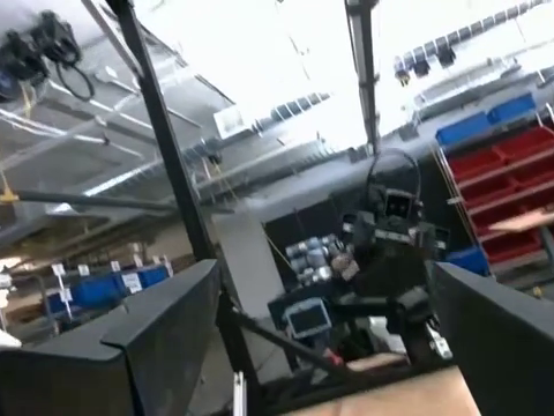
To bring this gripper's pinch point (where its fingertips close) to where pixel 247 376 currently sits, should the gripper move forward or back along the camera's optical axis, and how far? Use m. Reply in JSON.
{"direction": "forward", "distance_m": 0.697}

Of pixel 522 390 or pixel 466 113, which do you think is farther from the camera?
pixel 466 113

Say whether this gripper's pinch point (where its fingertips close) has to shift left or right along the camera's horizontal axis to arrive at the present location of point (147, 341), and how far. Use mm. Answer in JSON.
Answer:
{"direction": "left", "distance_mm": 38}

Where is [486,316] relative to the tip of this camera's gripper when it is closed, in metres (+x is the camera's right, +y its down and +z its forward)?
(0.030, 0.005, -0.029)

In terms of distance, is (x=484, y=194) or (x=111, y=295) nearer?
(x=484, y=194)

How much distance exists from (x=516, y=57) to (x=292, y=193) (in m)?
2.29

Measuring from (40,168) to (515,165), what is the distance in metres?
4.11

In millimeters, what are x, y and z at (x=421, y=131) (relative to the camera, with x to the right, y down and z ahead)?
(1334, -706, 3352)

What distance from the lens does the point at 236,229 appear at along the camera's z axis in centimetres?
393.7

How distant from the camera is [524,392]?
0.07 metres

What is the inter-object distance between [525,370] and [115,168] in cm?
416.1

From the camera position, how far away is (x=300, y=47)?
270.1 cm

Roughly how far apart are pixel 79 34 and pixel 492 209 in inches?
129.31

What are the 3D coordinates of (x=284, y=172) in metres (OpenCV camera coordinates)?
(0.083, -0.361, 3.830)

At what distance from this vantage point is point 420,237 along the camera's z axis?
582 mm

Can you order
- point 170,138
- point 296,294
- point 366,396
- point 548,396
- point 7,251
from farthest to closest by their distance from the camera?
point 7,251, point 296,294, point 170,138, point 366,396, point 548,396

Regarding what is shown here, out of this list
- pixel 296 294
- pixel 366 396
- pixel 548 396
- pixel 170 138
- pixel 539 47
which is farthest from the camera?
pixel 539 47

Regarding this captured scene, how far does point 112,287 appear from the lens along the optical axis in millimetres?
3466

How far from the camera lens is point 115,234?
14.656 feet

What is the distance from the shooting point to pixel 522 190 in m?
2.94

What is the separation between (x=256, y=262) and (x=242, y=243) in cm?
25.1

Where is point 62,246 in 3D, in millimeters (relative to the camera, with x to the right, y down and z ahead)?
(-2568, 465, 4591)

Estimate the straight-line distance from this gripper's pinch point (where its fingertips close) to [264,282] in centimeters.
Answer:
376.3

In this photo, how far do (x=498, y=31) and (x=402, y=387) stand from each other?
10.436 feet

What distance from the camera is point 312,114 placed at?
10.602ft

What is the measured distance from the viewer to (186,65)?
101.64 inches

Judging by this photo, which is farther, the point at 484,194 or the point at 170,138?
the point at 484,194
